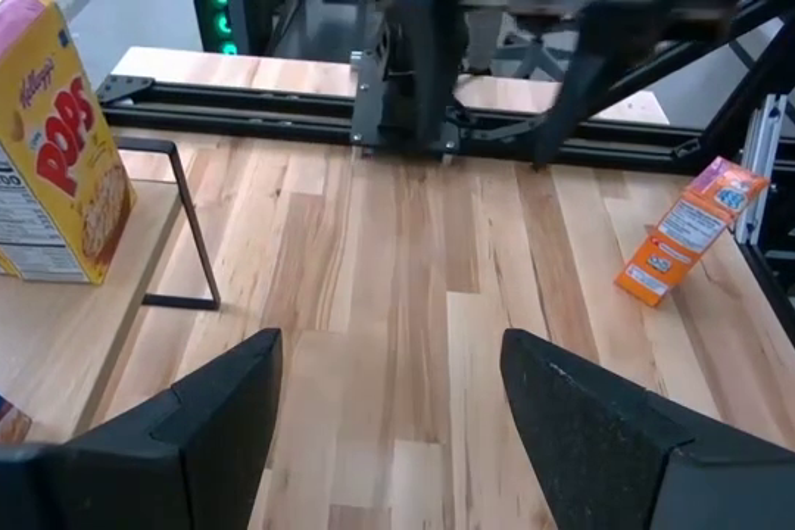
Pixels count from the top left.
- camera range to the carton at <3, 125> (centimetres): 18
- the orange box at <723, 190> aperture needed (centimetres): 4
- Distance (the orange box at <723, 190>, the carton at <3, 125>) (centimetres): 46
